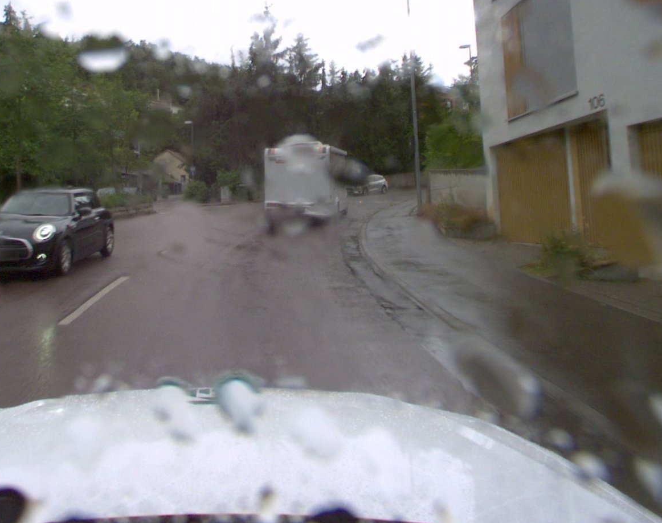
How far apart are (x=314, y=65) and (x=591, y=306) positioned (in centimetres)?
3872

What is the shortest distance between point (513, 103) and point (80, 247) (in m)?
9.73

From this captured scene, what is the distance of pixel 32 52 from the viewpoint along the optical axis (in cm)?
1373

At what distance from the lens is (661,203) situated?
8924 millimetres

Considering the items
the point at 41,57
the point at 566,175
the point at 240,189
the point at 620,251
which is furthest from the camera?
the point at 240,189

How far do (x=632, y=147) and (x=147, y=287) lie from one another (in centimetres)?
739

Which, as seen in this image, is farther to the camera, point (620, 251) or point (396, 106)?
point (396, 106)

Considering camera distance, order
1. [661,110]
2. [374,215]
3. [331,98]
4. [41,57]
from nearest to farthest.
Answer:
[661,110]
[41,57]
[374,215]
[331,98]

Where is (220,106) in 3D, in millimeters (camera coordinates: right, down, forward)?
(-11906, -16224, 56579)

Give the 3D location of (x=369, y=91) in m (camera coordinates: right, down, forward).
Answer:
(3.21, -15.58, 51.58)

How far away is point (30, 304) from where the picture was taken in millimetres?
6421

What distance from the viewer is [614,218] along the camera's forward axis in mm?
10761

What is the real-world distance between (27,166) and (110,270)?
25.4m

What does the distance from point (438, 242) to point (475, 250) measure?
144cm

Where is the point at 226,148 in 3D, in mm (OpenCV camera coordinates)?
(-7219, -7538, 36578)

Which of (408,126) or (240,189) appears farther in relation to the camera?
(408,126)

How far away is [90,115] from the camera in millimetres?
17832

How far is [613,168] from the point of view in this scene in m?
10.6

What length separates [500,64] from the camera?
13461 millimetres

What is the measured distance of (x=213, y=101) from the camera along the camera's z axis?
178 ft

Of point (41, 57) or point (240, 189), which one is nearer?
point (41, 57)

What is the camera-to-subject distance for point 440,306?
7395 millimetres

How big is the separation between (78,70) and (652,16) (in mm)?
16833
